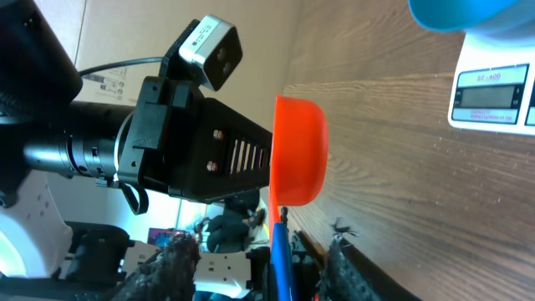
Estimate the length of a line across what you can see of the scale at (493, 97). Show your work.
Actual size ~ 8.6 cm
Opposite edges: (490, 130), (499, 44)
Apparent size = sqrt((499 - 490)**2 + (130 - 44)**2) = 86 px
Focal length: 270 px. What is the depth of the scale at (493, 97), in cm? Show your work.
Distance from the camera = focal length * actual size / apparent size = 270 * 8.6 / 86 = 27.0 cm
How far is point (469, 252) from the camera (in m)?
0.284
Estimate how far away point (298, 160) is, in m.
0.131
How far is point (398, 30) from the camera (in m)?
0.451
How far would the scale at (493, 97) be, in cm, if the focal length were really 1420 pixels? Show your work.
Distance from the camera = focal length * actual size / apparent size = 1420 * 8.6 / 86 = 142.0 cm
